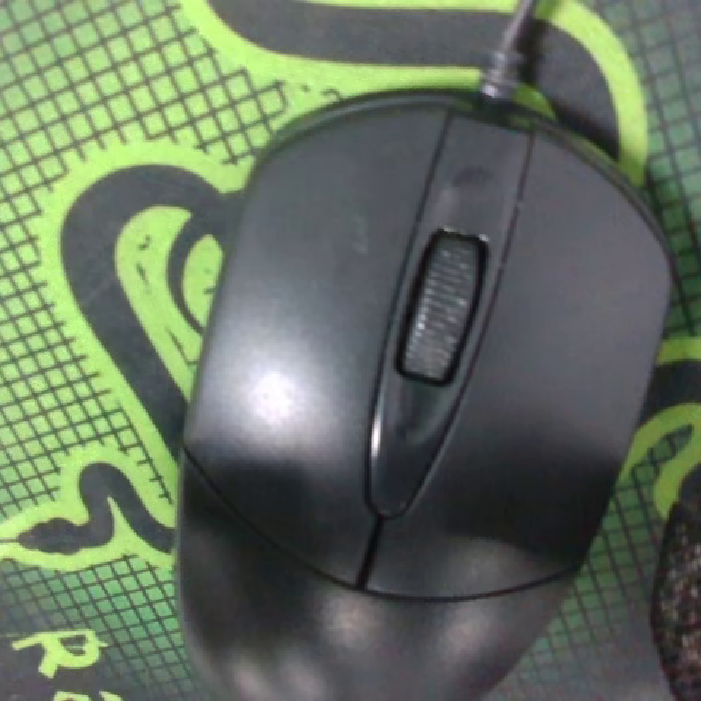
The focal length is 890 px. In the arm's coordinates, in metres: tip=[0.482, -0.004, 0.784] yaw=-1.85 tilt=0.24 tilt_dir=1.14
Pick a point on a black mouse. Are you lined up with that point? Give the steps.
Black mouse: at (298, 365)
Spot straight below the gripper: (305, 573)
Error right in the picture ≈ -0.003 m
Error up in the picture ≈ 0.027 m
Picture right, in the arm's axes = (cos(yaw), sin(yaw)) = (cos(-1.85), sin(-1.85)) = (-0.276, -0.961)
Picture up, in the arm's axes = (-sin(yaw), cos(yaw)) = (0.961, -0.276)
Move = error right × picture right + error up × picture up = -0.003 × (-0.276, -0.961) + 0.027 × (0.961, -0.276) = (0.027, -0.005) m
New position = tip + move = (0.482, -0.004) + (0.027, -0.005) = (0.509, -0.009) m
Distance to move = √(0.027² + (-0.005)²) = 0.027 m
Lined up (within 0.02 m)? 0.027 ≥ 0.02, so no
